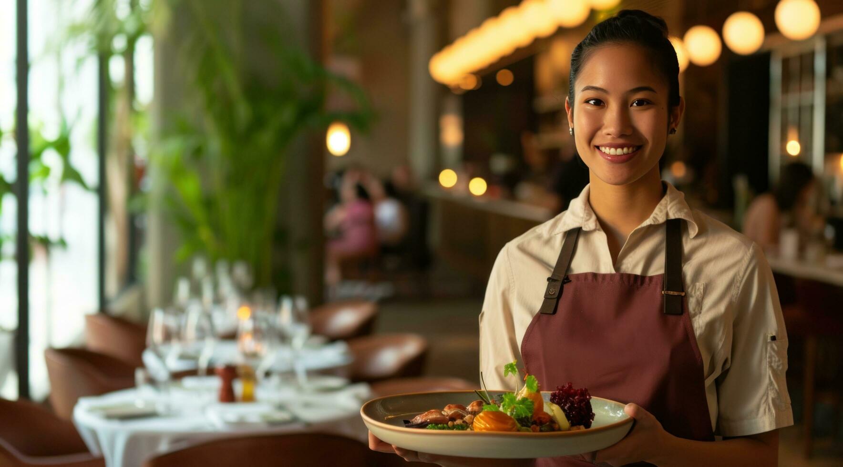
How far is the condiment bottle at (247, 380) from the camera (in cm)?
361.7
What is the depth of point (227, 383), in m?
3.543
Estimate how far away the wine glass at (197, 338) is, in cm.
373.2
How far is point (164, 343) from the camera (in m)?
3.541
